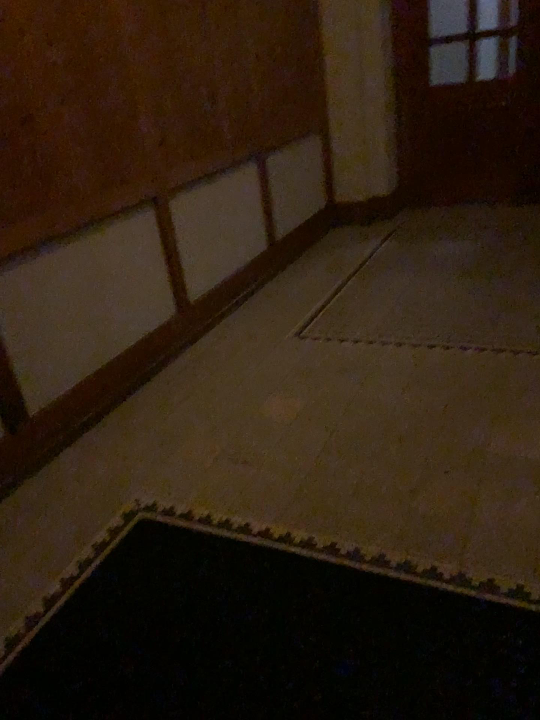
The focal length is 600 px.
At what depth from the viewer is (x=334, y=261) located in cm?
447

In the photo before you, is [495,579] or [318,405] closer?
[495,579]

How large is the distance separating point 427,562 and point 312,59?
4257mm

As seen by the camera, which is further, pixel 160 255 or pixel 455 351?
pixel 160 255

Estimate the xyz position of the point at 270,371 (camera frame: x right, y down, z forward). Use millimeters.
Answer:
(7, 96, 3025)

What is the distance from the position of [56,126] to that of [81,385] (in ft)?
3.69

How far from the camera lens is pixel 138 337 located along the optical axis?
3137mm

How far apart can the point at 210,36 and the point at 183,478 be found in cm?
255

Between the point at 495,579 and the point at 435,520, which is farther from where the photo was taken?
the point at 435,520

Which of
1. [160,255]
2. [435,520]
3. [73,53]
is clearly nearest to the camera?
[435,520]

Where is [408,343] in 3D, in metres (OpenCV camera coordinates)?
(0.73, -0.05, 3.12)

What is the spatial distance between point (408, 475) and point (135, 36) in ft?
7.74

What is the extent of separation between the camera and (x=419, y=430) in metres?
2.43

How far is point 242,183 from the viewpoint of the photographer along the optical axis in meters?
3.98

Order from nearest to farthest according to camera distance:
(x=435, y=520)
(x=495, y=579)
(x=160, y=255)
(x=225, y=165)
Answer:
(x=495, y=579) < (x=435, y=520) < (x=160, y=255) < (x=225, y=165)

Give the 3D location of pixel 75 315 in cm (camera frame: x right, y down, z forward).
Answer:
(-87, -17, 271)

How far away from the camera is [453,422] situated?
2453 mm

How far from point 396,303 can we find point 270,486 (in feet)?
5.82

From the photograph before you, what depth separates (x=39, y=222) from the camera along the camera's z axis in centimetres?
245

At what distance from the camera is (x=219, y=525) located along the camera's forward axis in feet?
6.73

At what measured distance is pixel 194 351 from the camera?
11.0 ft

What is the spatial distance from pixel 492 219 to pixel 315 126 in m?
1.66

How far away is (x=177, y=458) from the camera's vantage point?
2449mm
